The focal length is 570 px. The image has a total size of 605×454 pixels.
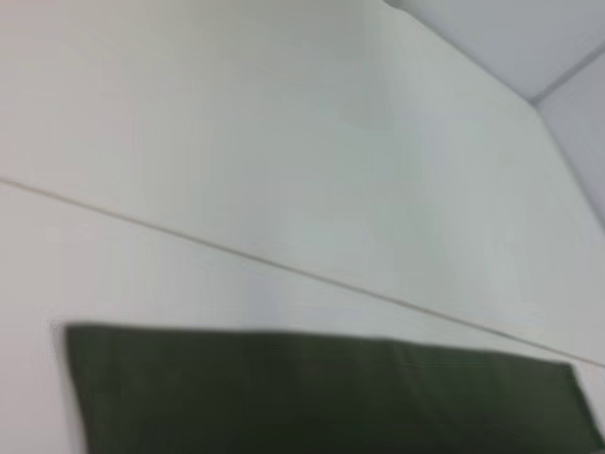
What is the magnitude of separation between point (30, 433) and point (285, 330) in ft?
0.54

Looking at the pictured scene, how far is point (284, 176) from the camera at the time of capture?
1.542ft

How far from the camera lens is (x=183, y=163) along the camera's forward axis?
0.40m

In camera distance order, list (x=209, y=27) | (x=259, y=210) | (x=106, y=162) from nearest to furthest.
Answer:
(x=106, y=162)
(x=259, y=210)
(x=209, y=27)

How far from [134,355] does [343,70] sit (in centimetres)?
46.0

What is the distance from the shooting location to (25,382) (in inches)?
10.09

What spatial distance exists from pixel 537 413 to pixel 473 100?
54.6 centimetres

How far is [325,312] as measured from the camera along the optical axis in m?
0.41

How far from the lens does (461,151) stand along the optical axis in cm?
75.6

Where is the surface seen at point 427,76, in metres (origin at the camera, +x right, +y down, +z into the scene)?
(0.190, -0.224, 0.835)

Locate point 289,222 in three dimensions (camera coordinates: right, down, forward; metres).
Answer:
(-0.005, -0.006, 0.440)

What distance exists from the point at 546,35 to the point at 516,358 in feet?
2.30

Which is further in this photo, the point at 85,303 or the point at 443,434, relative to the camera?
the point at 443,434

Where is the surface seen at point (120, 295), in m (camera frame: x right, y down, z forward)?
(-0.094, 0.035, 0.310)

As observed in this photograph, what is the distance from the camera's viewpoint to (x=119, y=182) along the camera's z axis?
0.35 meters

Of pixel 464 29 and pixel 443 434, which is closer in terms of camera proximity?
pixel 443 434

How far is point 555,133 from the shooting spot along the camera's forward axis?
110.1cm

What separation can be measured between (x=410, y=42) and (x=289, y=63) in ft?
1.17

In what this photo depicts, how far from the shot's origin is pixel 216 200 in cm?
40.1

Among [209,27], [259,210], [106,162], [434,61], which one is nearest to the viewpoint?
[106,162]

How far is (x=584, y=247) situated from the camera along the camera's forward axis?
0.87 m

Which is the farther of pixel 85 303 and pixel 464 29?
pixel 464 29

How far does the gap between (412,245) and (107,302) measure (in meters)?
0.32
